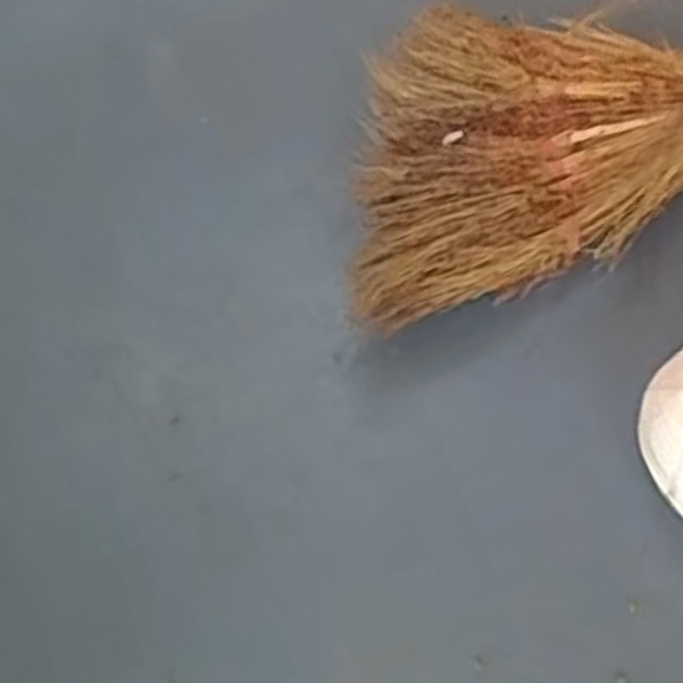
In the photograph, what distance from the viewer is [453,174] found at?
0.584 meters

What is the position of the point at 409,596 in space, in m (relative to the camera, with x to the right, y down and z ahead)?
(0.031, 0.112, 0.462)

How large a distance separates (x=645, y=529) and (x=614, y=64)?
343mm

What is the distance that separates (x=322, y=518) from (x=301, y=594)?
0.124ft

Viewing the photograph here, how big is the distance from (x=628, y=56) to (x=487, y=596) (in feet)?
1.317

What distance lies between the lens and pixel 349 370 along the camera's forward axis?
0.550m

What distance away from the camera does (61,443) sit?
1.758ft

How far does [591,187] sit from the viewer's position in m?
0.586

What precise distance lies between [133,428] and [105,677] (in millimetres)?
132

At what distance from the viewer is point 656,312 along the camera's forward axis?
560 mm

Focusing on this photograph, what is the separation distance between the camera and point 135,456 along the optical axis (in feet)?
1.738

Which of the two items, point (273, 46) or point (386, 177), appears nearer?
point (386, 177)

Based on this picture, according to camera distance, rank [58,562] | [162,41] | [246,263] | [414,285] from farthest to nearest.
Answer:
[162,41] → [246,263] → [414,285] → [58,562]

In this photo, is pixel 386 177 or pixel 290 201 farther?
pixel 290 201

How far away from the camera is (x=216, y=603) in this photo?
0.470 m

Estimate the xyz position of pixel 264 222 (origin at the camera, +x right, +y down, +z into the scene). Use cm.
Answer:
(-5.2, -8.2, 64.4)

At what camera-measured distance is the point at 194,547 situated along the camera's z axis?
48.9 cm

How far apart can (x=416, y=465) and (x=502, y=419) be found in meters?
0.054

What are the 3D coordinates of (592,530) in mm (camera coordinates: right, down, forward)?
(119, 86, 475)

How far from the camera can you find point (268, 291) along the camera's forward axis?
0.595m

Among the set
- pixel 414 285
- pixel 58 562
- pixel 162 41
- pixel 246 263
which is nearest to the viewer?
pixel 58 562

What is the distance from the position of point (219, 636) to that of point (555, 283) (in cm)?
27.3

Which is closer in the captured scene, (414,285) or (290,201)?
(414,285)
